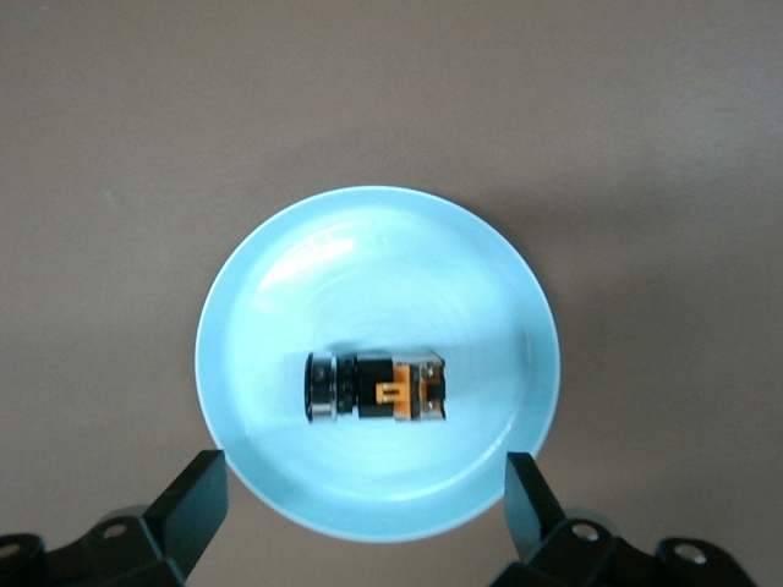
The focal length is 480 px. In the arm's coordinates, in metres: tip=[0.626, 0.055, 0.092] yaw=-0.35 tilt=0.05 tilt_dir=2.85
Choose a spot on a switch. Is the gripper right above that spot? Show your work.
Switch: pixel (374, 387)
Spot straight below the gripper: (380, 419)
Offset right in the picture ≈ -0.001 m
Offset up in the picture ≈ 0.015 m
Picture right, in the arm's axes = (cos(yaw), sin(yaw)) = (cos(-0.35), sin(-0.35)) = (0.939, -0.343)
Picture up, in the arm's axes = (-sin(yaw), cos(yaw)) = (0.343, 0.939)
Move = offset right × picture right + offset up × picture up = -0.001 × (0.939, -0.343) + 0.015 × (0.343, 0.939) = (0.004, 0.014) m
New position = tip + move = (0.626, 0.055) + (0.004, 0.014) = (0.630, 0.069) m
Distance to move = √(0.004² + 0.014²) = 0.015 m
Lined up (within 0.02 m)? 0.015 < 0.02, so yes
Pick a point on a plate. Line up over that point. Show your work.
Plate: pixel (366, 245)
Spot straight below the gripper: (380, 419)
Offset right in the picture ≈ -0.008 m
Offset up in the picture ≈ 0.082 m
Picture right, in the arm's axes = (cos(yaw), sin(yaw)) = (cos(-0.35), sin(-0.35)) = (0.939, -0.343)
Picture up, in the arm's axes = (-sin(yaw), cos(yaw)) = (0.343, 0.939)
Move = offset right × picture right + offset up × picture up = -0.008 × (0.939, -0.343) + 0.082 × (0.343, 0.939) = (0.021, 0.080) m
New position = tip + move = (0.626, 0.055) + (0.021, 0.080) = (0.647, 0.135) m
Distance to move = √(0.021² + 0.080²) = 0.083 m
Lined up to begin with (within 0.02 m)? 0.083 ≥ 0.02, so no
